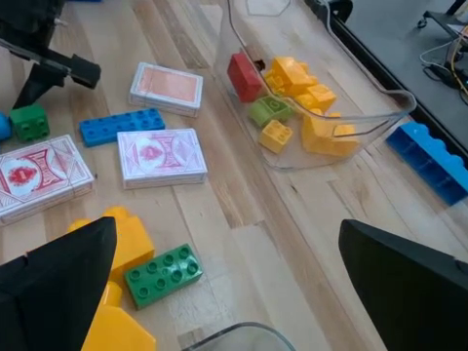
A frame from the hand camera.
### I'm about to grab the green brick located at [173, 269]. How wide is it (millimetres)?
33 mm

### How long is the green brick located at [173, 269], as best you can tell (millimetres)?
64 mm

### Which is closer to where the photo was taken from, the blue block located at [456, 183] or the green brick located at [173, 269]?
The green brick

### Give the 3D distance separating the green brick located at [173, 269] and the blue block located at [456, 183]. Report lengths in millimetres.
400 mm

